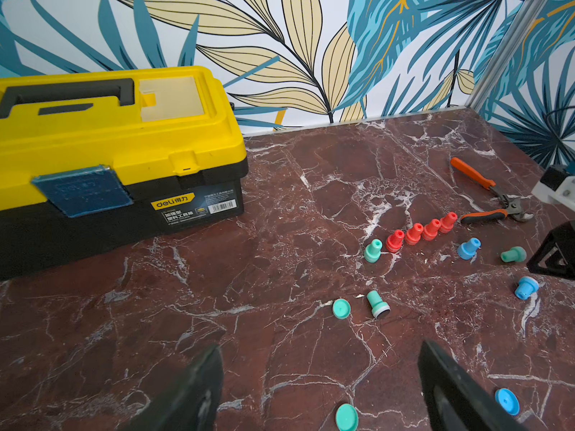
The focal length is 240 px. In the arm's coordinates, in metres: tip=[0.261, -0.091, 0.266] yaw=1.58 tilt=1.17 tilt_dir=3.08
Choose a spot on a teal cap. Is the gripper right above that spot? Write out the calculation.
Teal cap: at (347, 415)
Spot straight below the gripper: (288, 405)
Offset right in the picture ~ 0.071 m
Offset up in the picture ~ -0.009 m
Picture right, in the arm's axes = (cos(yaw), sin(yaw)) = (cos(1.58), sin(1.58)) = (-0.009, 1.000)
Picture up, in the arm's axes = (-sin(yaw), cos(yaw)) = (-1.000, -0.009)
Move = offset right * picture right + offset up * picture up = 0.071 * (-0.009, 1.000) + (-0.009) * (-1.000, -0.009) = (0.008, 0.071) m
New position = tip + move = (0.261, -0.091) + (0.008, 0.071) = (0.269, -0.020) m
Length of the move = sqrt(0.008**2 + 0.071**2) = 0.071 m
Lined up (within 0.02 m)? 0.071 >= 0.02, so no
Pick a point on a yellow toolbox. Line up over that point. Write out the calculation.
Yellow toolbox: at (112, 160)
Spot straight below the gripper: (288, 405)
Offset right in the picture ~ -0.217 m
Offset up in the picture ~ 0.193 m
Picture right, in the arm's axes = (cos(yaw), sin(yaw)) = (cos(1.58), sin(1.58)) = (-0.009, 1.000)
Picture up, in the arm's axes = (-sin(yaw), cos(yaw)) = (-1.000, -0.009)
Move = offset right * picture right + offset up * picture up = -0.217 * (-0.009, 1.000) + 0.193 * (-1.000, -0.009) = (-0.191, -0.219) m
New position = tip + move = (0.261, -0.091) + (-0.191, -0.219) = (0.070, -0.310) m
Length of the move = sqrt((-0.191)**2 + (-0.219)**2) = 0.291 m
Lined up already (within 0.02 m)? 0.291 >= 0.02, so no
